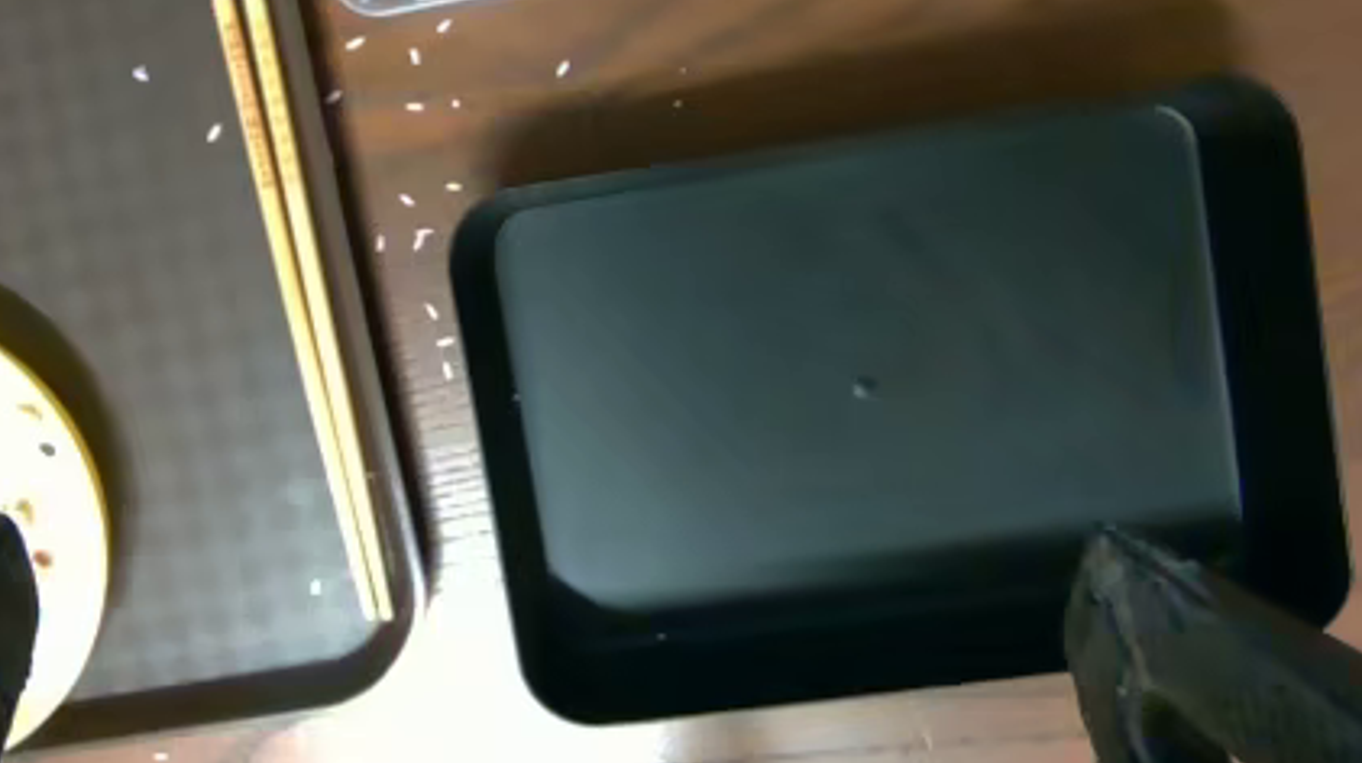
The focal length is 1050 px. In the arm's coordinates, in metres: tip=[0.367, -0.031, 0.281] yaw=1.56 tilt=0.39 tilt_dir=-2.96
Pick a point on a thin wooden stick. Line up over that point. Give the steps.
Thin wooden stick: pixel (228, 1)
Where the gripper would land: (604, 290)
Offset right in the image ≈ -0.136 m
Offset up in the image ≈ 0.104 m
Image right, in the arm's axes = (cos(yaw), sin(yaw)) = (cos(1.56), sin(1.56)) = (0.011, 1.000)
Image up, in the arm's axes = (-sin(yaw), cos(yaw)) = (-1.000, 0.011)
Move = offset right * image right + offset up * image up = -0.136 * (0.011, 1.000) + 0.104 * (-1.000, 0.011) = (-0.105, -0.135) m
New position = tip + move = (0.367, -0.031) + (-0.105, -0.135) = (0.262, -0.166) m
Length of the move = sqrt((-0.105)^2 + (-0.135)^2) = 0.171 m
Already lined up (within 0.02 m)? 0.171 >= 0.02, so no
